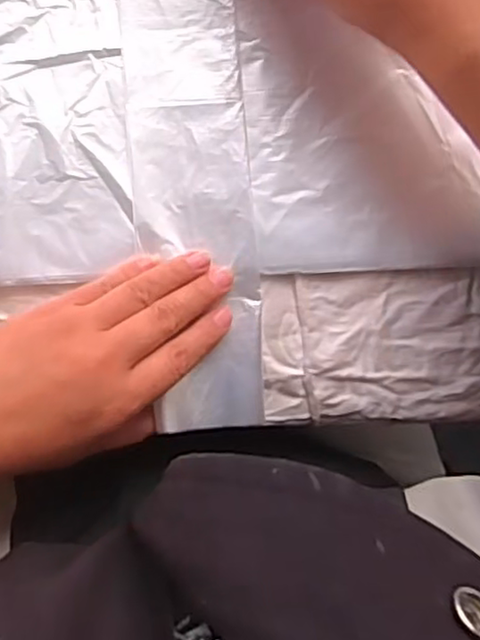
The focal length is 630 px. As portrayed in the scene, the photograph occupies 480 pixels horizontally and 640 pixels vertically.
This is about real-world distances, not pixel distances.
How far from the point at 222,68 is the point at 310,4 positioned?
6.2 cm

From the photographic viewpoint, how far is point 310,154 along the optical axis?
0.334 metres

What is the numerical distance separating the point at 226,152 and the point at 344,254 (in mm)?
82

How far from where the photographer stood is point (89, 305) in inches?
11.42

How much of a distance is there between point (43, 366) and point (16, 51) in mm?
160

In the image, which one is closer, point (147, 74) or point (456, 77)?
point (456, 77)

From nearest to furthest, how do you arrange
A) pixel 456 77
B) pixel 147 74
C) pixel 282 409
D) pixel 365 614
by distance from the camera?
pixel 365 614
pixel 456 77
pixel 147 74
pixel 282 409

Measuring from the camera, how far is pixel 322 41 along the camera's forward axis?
1.082ft

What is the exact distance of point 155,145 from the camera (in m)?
0.315

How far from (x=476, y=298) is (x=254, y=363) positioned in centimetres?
12.6

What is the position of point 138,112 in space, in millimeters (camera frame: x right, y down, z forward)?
(-52, -107, 311)

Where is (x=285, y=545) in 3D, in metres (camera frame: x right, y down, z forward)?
(0.010, 0.053, 0.177)

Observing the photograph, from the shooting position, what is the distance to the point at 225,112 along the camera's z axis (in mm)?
320

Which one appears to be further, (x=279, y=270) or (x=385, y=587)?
(x=279, y=270)

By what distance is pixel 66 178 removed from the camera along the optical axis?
0.306 meters

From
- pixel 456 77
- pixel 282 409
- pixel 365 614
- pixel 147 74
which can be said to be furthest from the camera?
pixel 282 409

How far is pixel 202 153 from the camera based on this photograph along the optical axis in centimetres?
32.0

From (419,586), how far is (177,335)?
15.7 cm

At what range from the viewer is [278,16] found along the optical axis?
32.5 cm

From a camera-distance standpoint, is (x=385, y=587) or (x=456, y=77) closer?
(x=385, y=587)

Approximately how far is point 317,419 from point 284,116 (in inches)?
6.28

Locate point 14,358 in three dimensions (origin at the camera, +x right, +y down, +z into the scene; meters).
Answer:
(-0.098, 0.016, 0.274)

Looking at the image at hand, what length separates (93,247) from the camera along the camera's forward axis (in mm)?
313
